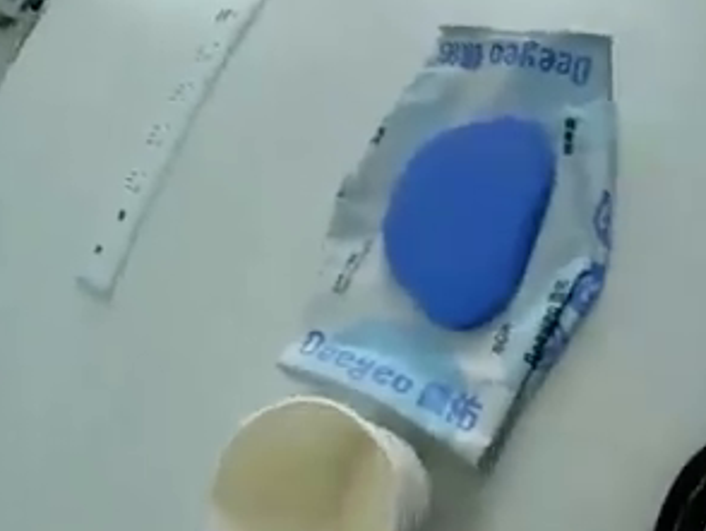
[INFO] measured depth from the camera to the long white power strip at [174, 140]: 0.378 m
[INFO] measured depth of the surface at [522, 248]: 0.223 m
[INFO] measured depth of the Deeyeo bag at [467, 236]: 0.234 m
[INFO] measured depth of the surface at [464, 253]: 0.232 m
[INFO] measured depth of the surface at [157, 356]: 0.313 m
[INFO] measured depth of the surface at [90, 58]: 0.523 m
